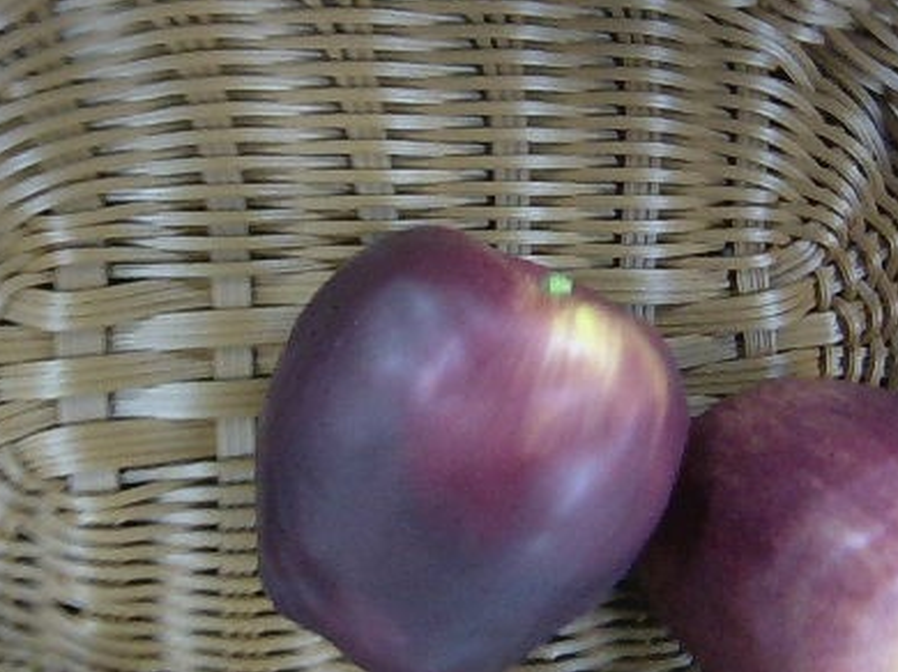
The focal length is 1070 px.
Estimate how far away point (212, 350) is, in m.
0.24
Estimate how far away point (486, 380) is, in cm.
17.6
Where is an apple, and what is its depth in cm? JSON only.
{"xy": [473, 429], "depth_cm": 17.6}
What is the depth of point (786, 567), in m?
0.21
